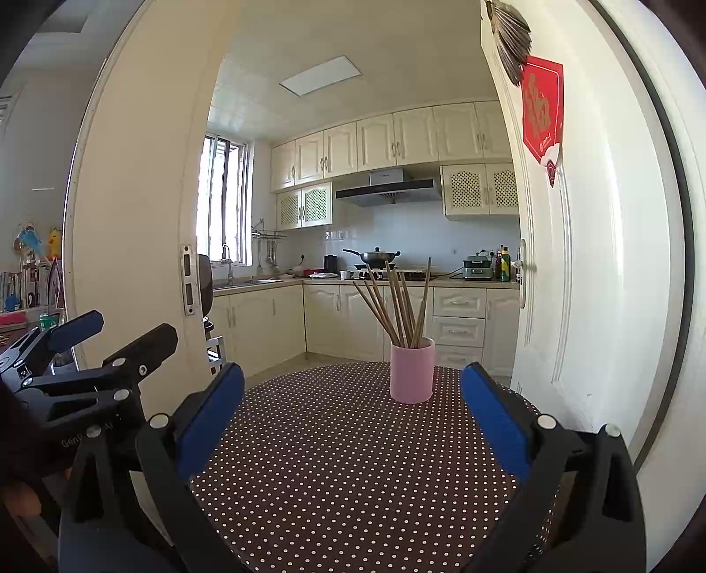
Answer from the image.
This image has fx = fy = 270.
Q: Along the viewing direction, how far away is the dark polka-dot cloth at pixel (353, 463)?
A: 11.7in.
Q: How far from the camera would you say the pink cup at pixel (411, 370) is?
A: 17.4in.
Q: How far off is the white door at pixel (583, 287) from whoever took this picture?
A: 16.1in.
